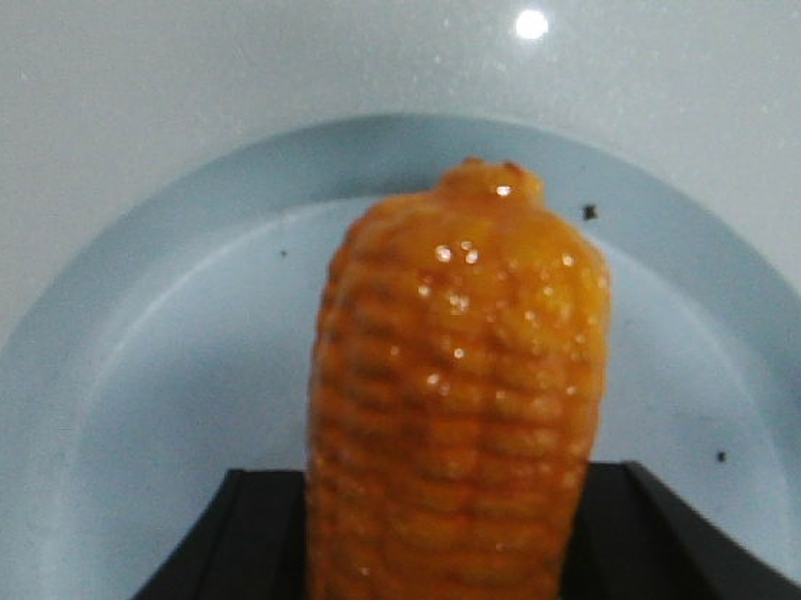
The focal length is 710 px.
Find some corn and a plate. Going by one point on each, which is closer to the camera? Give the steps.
Corn: pixel (460, 353), depth: about 8.6 cm
Plate: pixel (154, 373), depth: about 15.3 cm
Comparison: 8.6 < 15.3
Closer to the camera: corn
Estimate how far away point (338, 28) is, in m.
0.165
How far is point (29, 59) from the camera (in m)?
0.164
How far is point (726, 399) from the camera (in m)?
0.152
